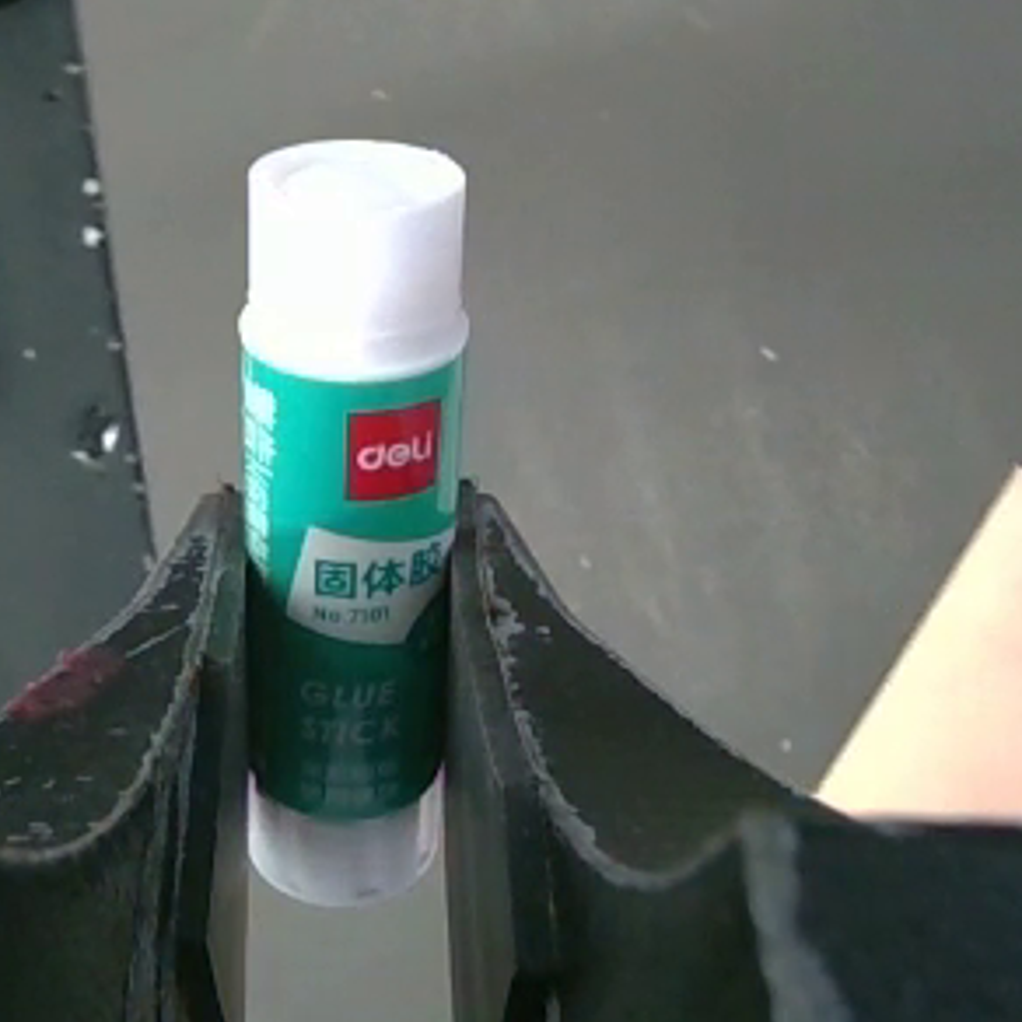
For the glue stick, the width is 1.8 centimeters.
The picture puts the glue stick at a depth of 10.8 centimeters.
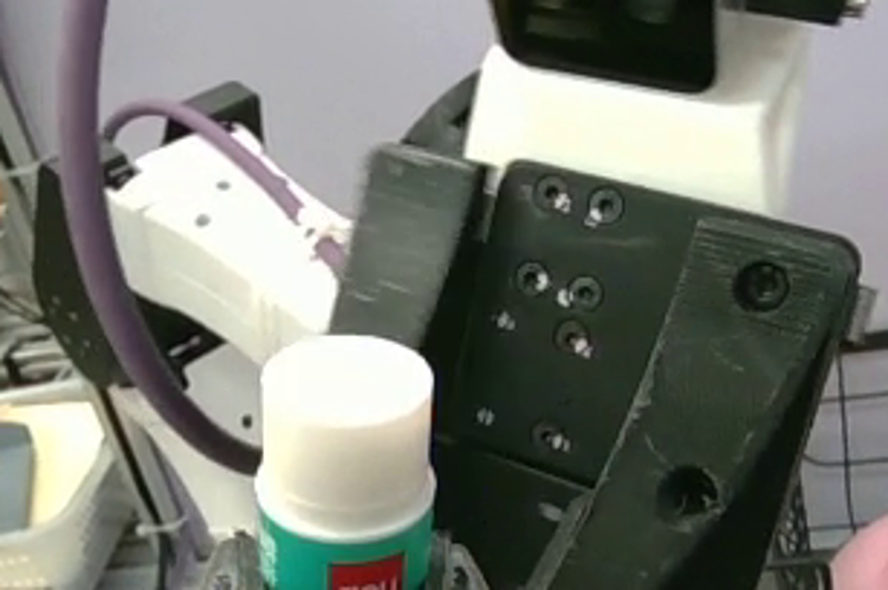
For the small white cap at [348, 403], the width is 1.6 centimeters.
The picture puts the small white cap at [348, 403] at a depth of 11.1 centimeters.
